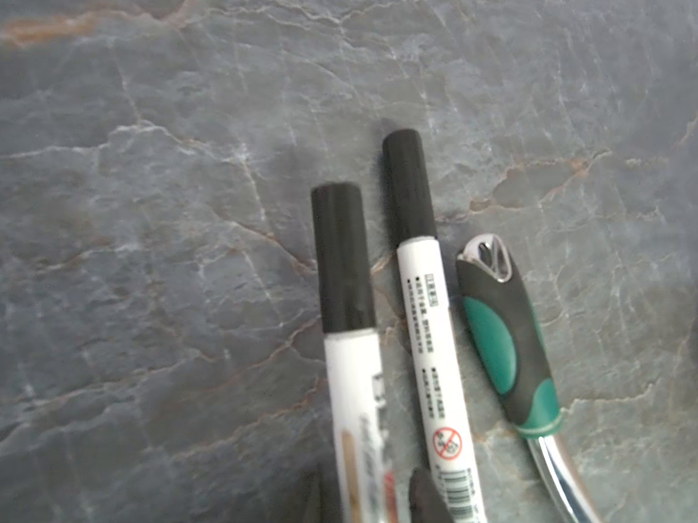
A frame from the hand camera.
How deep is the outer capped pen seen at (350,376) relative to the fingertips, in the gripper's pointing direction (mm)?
9 mm
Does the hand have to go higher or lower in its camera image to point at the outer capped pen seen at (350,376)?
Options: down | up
up
